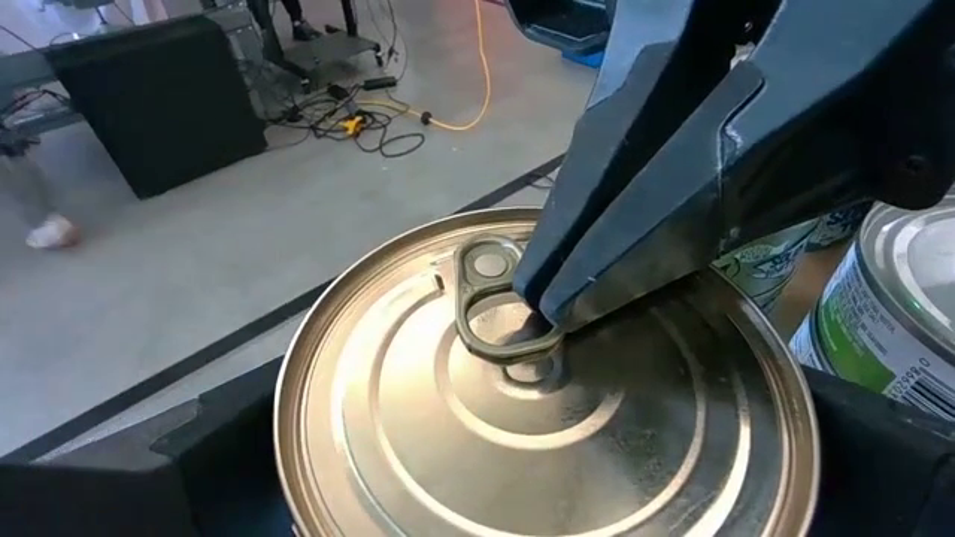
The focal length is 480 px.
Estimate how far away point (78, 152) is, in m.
2.426
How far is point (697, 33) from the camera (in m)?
0.109
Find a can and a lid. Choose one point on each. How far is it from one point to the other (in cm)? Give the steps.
Can: pixel (873, 336), depth ≈ 12.1 cm
Lid: pixel (637, 434), depth ≈ 9.1 cm
Difference across the image ≈ 7.1 cm
Depth difference = 12.1 − 9.1 = 3.0 cm
Straight-line distance = √(difference across the image² + depth difference²) = √(7.1² + 3.0²) = 7.7 cm
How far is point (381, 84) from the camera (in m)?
2.825
